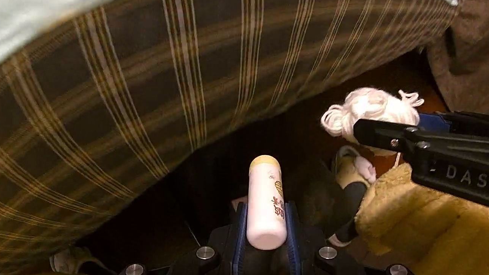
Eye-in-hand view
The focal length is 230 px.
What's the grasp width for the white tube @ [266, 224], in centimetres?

About 1.8 centimetres

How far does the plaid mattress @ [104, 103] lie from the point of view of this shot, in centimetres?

About 9.3 centimetres

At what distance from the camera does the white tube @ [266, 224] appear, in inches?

About 4.0 inches

